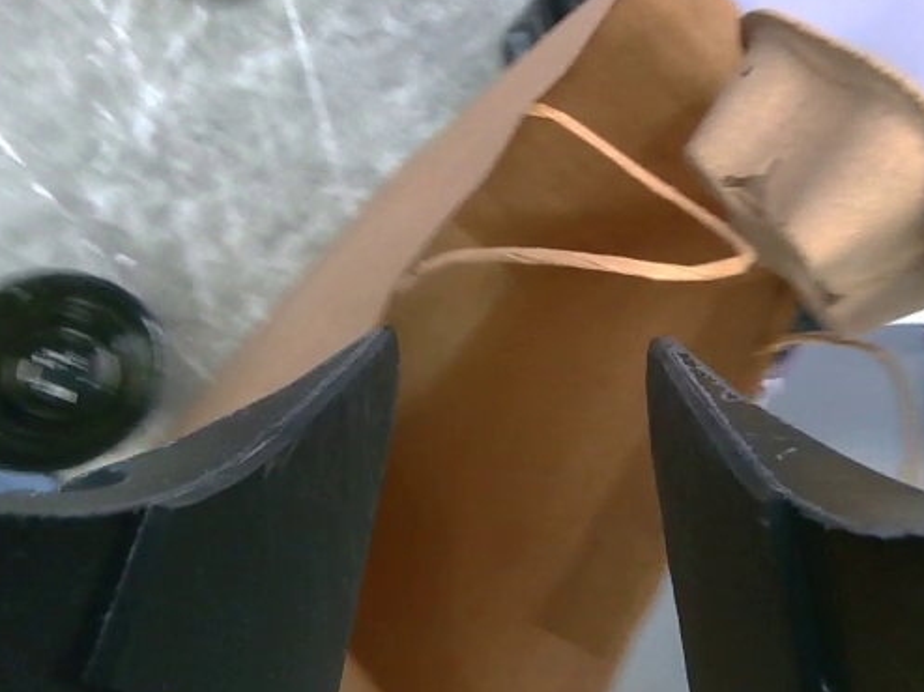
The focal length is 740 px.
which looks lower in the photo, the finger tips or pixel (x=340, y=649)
In the photo, pixel (x=340, y=649) appears lower than the finger tips.
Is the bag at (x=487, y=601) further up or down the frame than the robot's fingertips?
The bag at (x=487, y=601) is further down in the frame.
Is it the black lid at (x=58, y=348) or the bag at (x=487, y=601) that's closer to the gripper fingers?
The bag — that one's closer.
